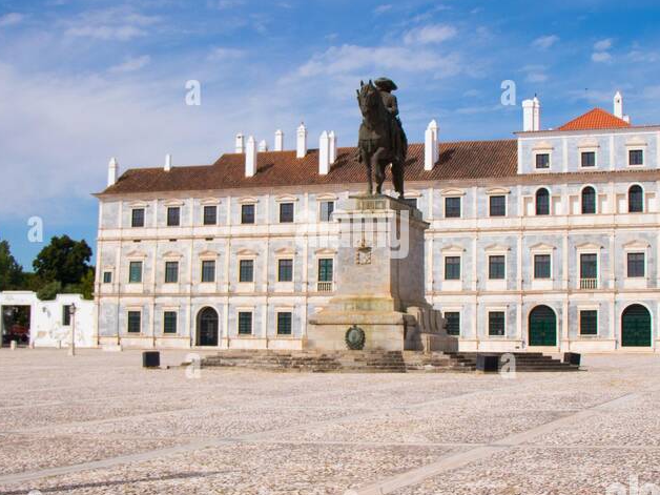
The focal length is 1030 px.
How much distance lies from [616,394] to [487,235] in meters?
39.8

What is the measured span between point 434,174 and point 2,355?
2538 cm

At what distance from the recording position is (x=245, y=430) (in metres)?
11.5

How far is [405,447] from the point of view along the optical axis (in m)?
9.83

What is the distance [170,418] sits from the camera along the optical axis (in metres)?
13.0

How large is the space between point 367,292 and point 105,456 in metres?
18.5

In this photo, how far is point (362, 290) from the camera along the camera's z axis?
27.5m

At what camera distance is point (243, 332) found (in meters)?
61.2

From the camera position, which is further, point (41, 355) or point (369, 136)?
point (41, 355)

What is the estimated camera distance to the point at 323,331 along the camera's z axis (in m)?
27.3

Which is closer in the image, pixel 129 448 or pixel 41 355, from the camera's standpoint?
pixel 129 448

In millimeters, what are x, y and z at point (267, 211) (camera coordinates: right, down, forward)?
(-3731, -2125, 61567)

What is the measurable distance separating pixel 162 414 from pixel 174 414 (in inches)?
6.7

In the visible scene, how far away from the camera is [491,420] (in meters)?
12.5

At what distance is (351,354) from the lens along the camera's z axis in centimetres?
2605

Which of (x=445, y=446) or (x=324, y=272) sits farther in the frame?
(x=324, y=272)

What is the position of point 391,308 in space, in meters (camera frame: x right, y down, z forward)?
(1.62, 1.61, 26.93)

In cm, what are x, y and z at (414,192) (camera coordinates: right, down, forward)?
(483, -311, 5860)

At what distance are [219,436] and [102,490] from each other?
366 cm

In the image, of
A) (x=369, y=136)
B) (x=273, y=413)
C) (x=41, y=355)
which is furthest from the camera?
(x=41, y=355)

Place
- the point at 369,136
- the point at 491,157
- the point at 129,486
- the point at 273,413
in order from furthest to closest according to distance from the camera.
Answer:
the point at 491,157 → the point at 369,136 → the point at 273,413 → the point at 129,486

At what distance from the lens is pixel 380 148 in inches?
1074

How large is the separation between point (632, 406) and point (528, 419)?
2996mm
